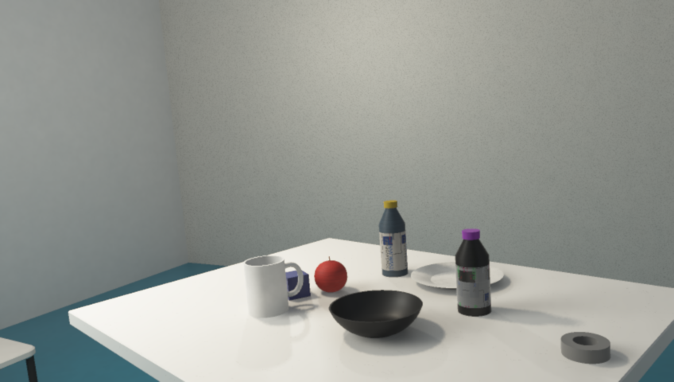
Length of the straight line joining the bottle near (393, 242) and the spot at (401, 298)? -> 23.9 centimeters
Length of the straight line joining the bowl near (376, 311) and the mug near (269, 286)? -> 20.0 centimeters
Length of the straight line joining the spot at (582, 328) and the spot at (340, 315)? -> 38.0 centimeters
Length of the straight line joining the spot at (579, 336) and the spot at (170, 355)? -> 61.4 centimeters
